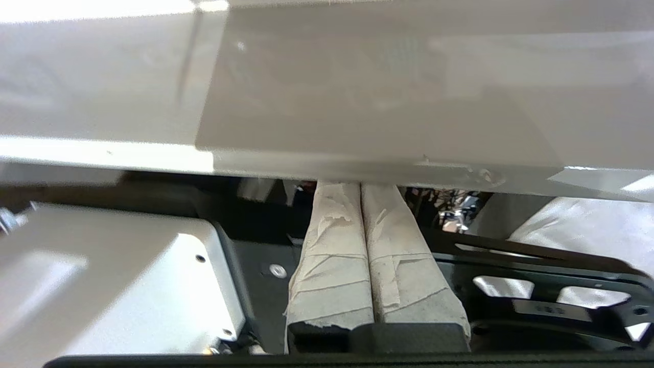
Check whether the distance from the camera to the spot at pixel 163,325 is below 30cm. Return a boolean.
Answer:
true
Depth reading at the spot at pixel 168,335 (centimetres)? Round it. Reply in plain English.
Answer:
The depth is 25cm.
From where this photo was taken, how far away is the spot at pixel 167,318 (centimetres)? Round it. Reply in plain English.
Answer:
25cm or so.
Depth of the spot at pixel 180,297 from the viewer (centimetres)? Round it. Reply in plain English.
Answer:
Around 26cm.
